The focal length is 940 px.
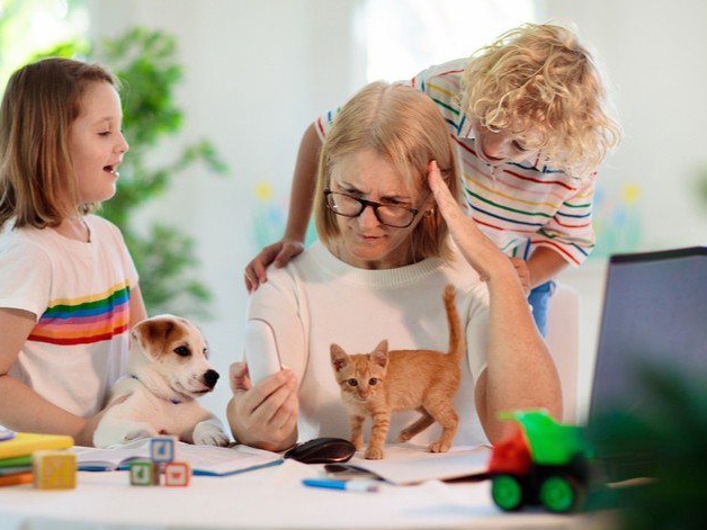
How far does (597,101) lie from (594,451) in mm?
1515

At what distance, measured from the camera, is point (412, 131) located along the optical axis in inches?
66.2

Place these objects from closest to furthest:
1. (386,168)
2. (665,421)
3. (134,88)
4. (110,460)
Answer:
(665,421)
(110,460)
(386,168)
(134,88)

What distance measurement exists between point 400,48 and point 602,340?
374 cm

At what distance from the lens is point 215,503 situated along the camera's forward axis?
1.07m

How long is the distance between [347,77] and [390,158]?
9.93ft

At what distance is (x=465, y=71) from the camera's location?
6.61 feet

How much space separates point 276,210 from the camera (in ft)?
15.1

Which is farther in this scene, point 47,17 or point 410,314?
point 47,17

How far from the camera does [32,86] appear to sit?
1.83m

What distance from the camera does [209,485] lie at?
1.20 meters

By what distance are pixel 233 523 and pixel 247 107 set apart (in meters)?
3.86

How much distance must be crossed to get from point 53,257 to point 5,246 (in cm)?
9

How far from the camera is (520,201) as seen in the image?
2.18m

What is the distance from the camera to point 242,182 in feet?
15.1

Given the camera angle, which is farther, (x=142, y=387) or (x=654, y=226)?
(x=654, y=226)

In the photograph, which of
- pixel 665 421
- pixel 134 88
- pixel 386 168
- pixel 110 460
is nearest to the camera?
pixel 665 421

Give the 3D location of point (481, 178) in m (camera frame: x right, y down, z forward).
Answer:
(0.29, -0.20, 2.17)

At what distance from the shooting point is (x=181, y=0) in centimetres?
465

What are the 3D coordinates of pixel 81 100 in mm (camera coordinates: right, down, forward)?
(-545, -329, 1858)

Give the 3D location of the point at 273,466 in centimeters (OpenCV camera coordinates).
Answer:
(-12, 29, 135)

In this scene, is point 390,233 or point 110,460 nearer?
point 110,460

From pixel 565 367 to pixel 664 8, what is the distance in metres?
2.75
